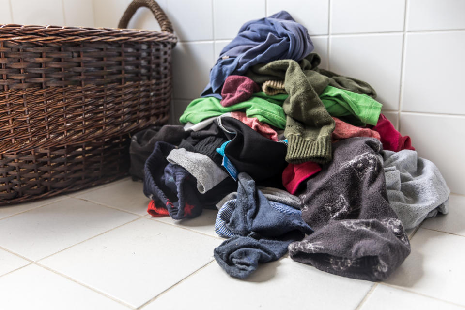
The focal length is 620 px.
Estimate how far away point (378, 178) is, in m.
1.235
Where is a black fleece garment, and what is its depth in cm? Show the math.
Location: (254, 152)
Endpoints: (218, 118), (282, 185)
Apparent span = √((282 - 218)² + (185 - 118)²) = 93 px
Physical span ≈ 20.6 cm
Depth = focal length · physical span / apparent span = 620 · 20.6 / 93 = 137.3 cm
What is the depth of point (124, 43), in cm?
154.2
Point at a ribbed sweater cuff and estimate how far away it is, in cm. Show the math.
Location: (308, 149)
Endpoints: (287, 149), (331, 149)
Apparent span = 331 - 287 = 44 px
Physical span ≈ 9.3 cm
Depth = focal length · physical span / apparent span = 620 · 9.3 / 44 = 131.0 cm
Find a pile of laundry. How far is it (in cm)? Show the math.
Location: (289, 161)
Endpoints: (183, 115), (444, 212)
Apparent span = √((444 - 183)² + (212 - 115)²) = 278 px
Physical span ≈ 61.4 cm
Depth = focal length · physical span / apparent span = 620 · 61.4 / 278 = 136.9 cm
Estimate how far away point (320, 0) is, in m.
1.526
